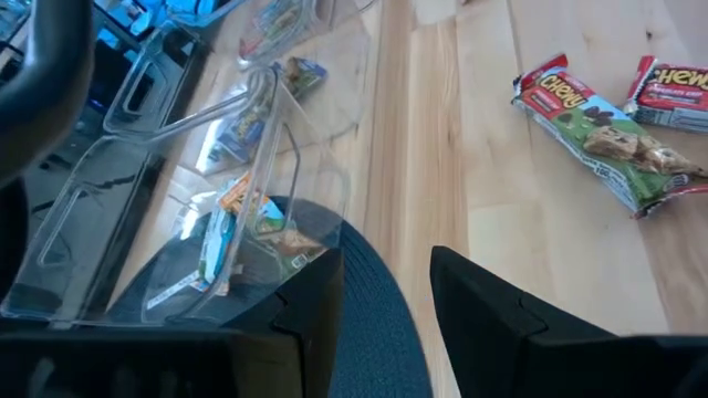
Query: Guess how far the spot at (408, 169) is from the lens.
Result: roughly 27.5 centimetres
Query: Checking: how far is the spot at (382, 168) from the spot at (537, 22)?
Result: roughly 16.6 centimetres
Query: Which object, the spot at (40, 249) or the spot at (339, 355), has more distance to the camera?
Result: the spot at (40, 249)
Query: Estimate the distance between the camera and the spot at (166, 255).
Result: roughly 38.3 centimetres
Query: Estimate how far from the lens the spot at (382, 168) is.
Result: roughly 28.9 centimetres
